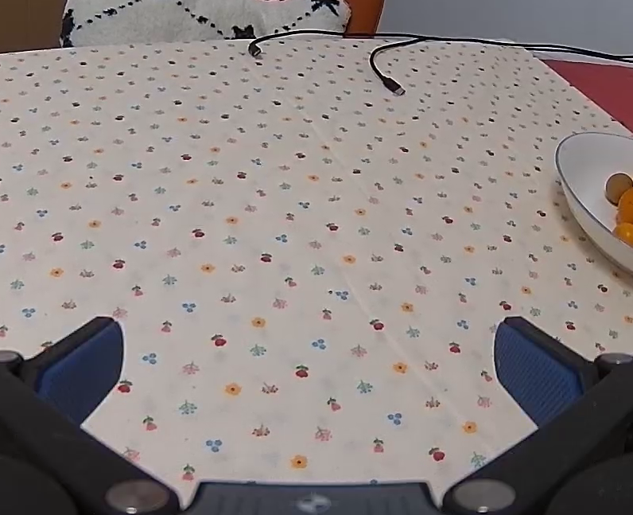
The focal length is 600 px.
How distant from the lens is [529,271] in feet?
1.287

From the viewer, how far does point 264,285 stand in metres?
0.344

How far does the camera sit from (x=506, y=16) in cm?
138.1

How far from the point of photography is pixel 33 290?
0.306 m

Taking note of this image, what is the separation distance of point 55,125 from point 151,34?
1.593 ft

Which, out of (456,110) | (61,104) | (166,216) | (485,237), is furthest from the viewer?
(456,110)

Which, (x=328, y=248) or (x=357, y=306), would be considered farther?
(x=328, y=248)

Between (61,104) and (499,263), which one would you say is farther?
(61,104)

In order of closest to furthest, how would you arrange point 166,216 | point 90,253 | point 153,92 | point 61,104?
point 90,253
point 166,216
point 61,104
point 153,92

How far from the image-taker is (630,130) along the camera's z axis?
624mm

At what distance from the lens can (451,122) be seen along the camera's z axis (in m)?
0.534

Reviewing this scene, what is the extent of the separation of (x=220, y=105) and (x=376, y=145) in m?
0.140

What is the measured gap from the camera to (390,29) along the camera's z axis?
6.168ft

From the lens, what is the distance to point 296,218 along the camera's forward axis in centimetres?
39.6

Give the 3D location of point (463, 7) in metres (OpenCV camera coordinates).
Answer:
(0.417, -0.694, 1.524)

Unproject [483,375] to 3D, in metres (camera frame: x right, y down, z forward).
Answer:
(0.092, 0.067, 0.316)

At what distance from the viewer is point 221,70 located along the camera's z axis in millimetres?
552

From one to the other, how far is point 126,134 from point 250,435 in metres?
0.272

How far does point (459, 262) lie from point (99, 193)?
0.245m

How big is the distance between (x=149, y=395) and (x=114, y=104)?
0.960 ft

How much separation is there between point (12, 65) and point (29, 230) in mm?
261

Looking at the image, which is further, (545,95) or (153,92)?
(545,95)

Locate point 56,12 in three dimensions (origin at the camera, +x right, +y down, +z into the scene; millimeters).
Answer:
(-747, -678, 1463)
